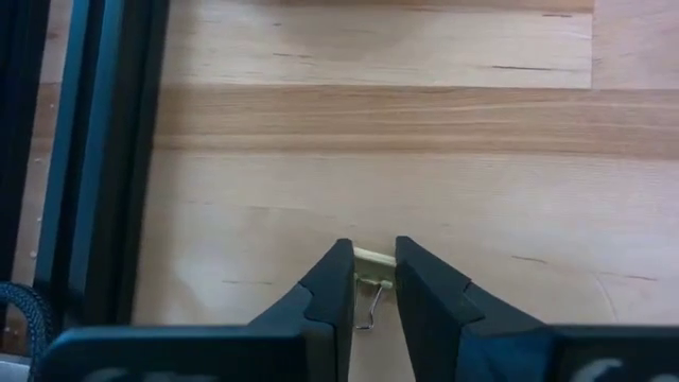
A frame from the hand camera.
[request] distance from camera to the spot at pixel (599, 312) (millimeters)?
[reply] Approx. 90 millimeters
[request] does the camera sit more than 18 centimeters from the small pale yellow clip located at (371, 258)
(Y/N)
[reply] N
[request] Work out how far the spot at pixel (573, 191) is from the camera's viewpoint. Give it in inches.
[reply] Approx. 3.6 inches
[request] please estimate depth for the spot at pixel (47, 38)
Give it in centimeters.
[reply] Approx. 12.9 centimeters
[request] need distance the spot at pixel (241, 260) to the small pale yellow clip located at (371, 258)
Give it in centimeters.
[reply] Approx. 4.3 centimeters
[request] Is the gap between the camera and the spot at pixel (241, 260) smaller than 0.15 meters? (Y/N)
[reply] Y
